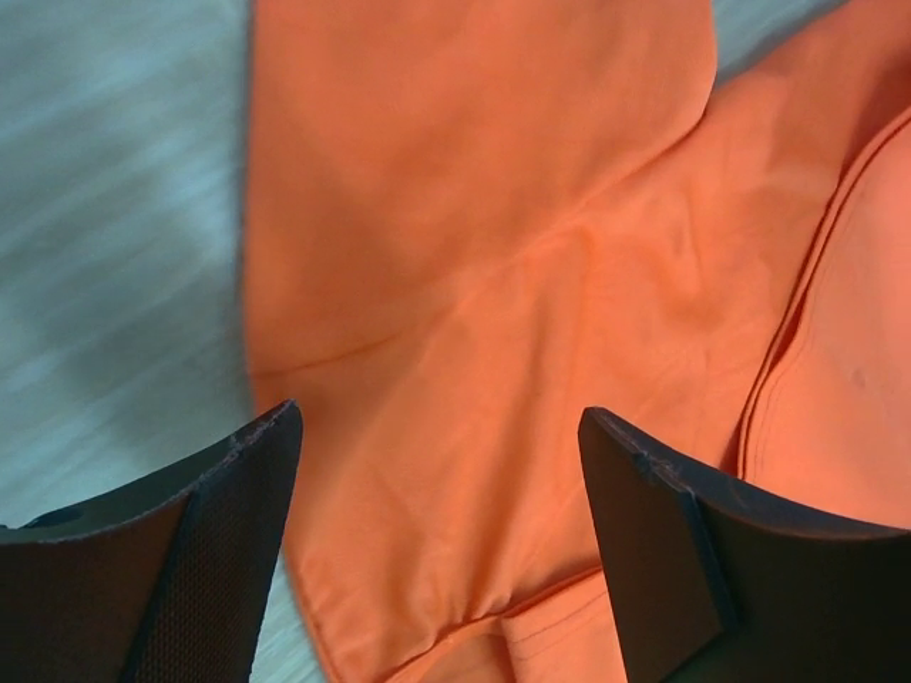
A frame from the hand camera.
[request] Would moving the gripper 10 cm in its pointing direction leave it still before the orange cloth at (x=517, y=224)?
[reply] Nope
[request] Determine if the orange cloth at (x=517, y=224) is positioned left of the end effector.
[reply] Nope
